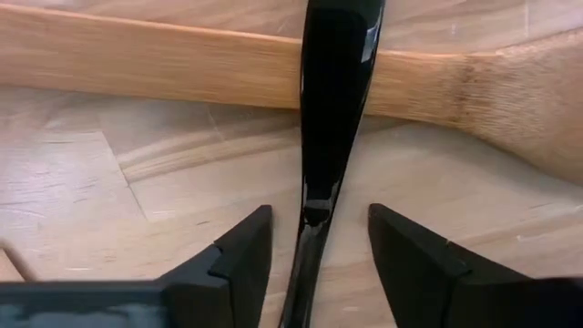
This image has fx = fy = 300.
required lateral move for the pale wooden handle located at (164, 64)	left
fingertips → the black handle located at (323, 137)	0.03 m
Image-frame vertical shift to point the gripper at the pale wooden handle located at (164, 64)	up
